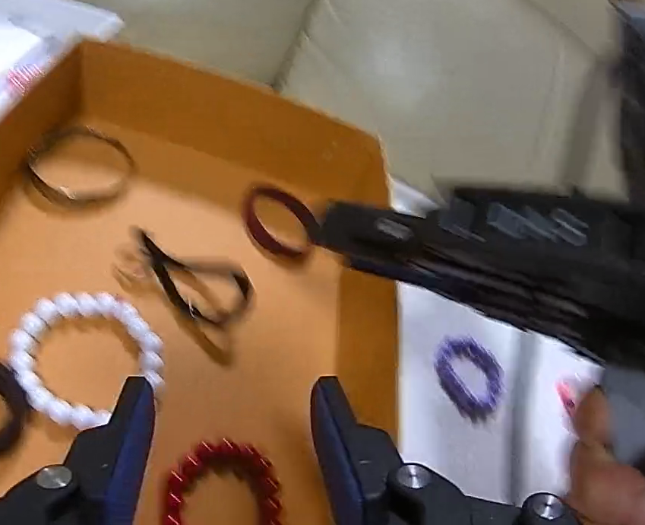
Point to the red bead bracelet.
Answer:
(222, 517)

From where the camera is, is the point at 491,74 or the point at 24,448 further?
the point at 491,74

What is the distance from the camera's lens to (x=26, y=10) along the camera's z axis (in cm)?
29.1

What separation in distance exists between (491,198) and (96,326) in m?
0.168

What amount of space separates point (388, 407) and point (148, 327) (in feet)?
0.364

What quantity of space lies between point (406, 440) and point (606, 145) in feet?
1.373

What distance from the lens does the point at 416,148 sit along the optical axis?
418mm

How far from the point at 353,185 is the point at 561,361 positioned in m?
0.247

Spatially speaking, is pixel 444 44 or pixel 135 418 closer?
pixel 135 418

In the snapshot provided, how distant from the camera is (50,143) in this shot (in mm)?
234

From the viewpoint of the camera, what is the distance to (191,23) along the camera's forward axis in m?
0.360

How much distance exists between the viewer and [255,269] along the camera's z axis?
9.94 inches

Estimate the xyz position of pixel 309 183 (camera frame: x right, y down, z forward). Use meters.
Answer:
(-0.008, -0.052, 0.310)

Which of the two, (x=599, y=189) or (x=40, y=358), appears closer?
(x=40, y=358)

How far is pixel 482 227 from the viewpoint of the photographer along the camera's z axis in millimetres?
115

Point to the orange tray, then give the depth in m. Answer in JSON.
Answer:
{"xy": [351, 174], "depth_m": 0.302}

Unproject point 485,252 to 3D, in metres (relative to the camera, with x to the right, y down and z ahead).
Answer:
(0.043, -0.003, 0.117)

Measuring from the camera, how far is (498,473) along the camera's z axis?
0.250 meters

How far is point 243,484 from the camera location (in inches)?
7.09
